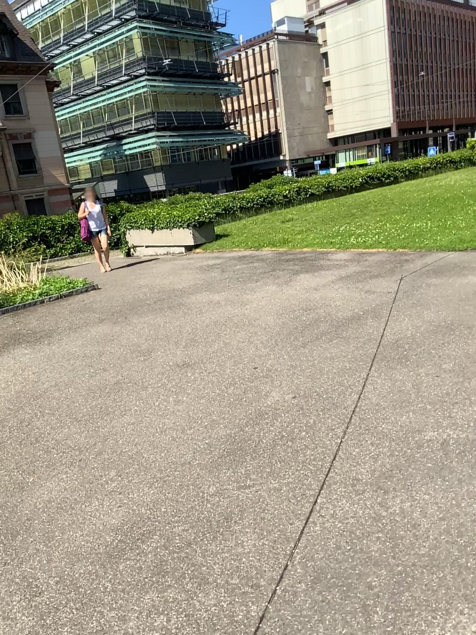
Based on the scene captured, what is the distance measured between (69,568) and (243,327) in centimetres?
295

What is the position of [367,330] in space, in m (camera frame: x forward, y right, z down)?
(4.31, 1.07, 0.16)

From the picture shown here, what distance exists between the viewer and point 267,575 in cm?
189

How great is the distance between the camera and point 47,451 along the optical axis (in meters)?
3.12

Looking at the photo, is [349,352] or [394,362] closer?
[394,362]

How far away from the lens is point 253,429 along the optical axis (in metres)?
2.99

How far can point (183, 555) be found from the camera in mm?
2070

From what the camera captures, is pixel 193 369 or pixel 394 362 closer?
pixel 394 362

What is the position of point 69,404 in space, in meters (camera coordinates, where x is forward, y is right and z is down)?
(3.75, -1.19, 0.67)

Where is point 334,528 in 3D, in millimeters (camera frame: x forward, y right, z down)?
(2078, 386, 859)

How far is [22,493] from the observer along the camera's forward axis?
2717 millimetres

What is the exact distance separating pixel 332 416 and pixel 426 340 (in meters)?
1.32

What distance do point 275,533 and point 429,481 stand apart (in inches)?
28.3

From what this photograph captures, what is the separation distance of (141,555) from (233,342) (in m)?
2.52

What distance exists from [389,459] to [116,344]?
3.07 meters

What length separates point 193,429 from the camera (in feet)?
10.2

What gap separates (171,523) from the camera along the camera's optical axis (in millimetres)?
2279

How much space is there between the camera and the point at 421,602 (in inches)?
66.1

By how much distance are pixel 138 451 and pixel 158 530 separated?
0.75 meters

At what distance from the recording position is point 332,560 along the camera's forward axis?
191 cm
